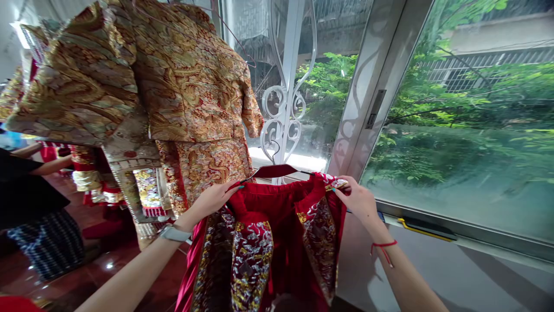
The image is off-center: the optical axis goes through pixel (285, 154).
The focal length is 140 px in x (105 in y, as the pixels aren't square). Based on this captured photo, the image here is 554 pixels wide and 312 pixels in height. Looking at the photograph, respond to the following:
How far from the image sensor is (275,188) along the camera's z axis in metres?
0.40

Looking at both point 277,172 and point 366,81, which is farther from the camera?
point 366,81

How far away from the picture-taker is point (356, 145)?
0.60 meters

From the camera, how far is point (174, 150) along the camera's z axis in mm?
453

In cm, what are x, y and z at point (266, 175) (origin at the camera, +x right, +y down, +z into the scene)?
(-4.9, 7.3, 36.4)

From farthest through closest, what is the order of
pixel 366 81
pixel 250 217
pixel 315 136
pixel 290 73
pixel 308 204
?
pixel 315 136 > pixel 366 81 > pixel 308 204 > pixel 250 217 > pixel 290 73

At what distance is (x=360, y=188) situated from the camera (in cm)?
32.8

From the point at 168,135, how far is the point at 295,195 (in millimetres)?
448

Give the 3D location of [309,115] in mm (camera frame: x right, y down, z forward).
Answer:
(696, -1445, 3854)

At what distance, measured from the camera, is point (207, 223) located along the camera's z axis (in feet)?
1.17

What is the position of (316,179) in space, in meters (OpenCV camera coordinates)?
(0.090, 0.093, 0.393)

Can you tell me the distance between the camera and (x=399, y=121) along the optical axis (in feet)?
8.62

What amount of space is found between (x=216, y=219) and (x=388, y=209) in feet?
2.49

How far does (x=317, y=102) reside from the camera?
11.201 ft

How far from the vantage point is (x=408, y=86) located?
188.4 centimetres

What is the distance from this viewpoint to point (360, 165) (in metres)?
0.63

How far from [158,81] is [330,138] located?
0.63m

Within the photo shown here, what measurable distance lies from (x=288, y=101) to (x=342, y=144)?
1.250 feet

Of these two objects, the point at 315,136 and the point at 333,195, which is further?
the point at 315,136

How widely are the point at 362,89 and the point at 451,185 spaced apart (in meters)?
0.59

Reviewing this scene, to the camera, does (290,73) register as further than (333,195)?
No

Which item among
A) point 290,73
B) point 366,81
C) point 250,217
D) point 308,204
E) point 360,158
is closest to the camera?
point 290,73

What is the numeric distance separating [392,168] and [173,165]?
8.329ft
